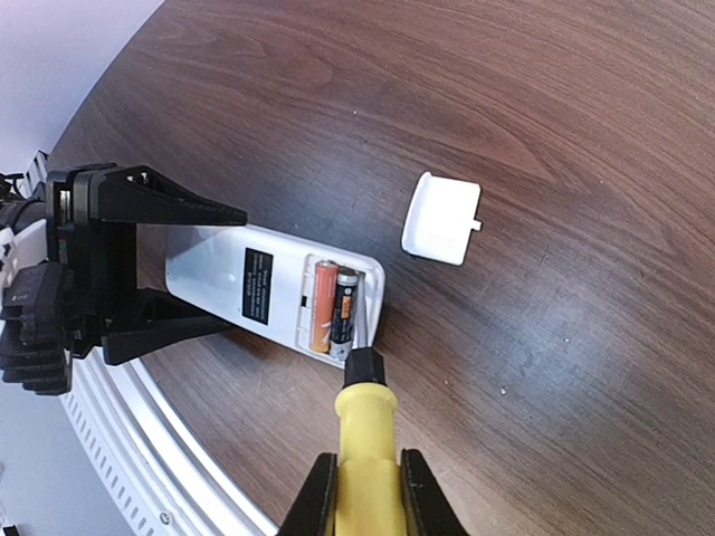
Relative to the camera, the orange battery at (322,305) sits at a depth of 17 centimetres.
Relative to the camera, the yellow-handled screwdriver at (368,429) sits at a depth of 9 centimetres.
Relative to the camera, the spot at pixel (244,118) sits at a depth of 29 centimetres.
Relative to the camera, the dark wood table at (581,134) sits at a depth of 20 centimetres.
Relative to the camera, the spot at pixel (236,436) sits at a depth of 22 centimetres.
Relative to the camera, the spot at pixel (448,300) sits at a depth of 20 centimetres.
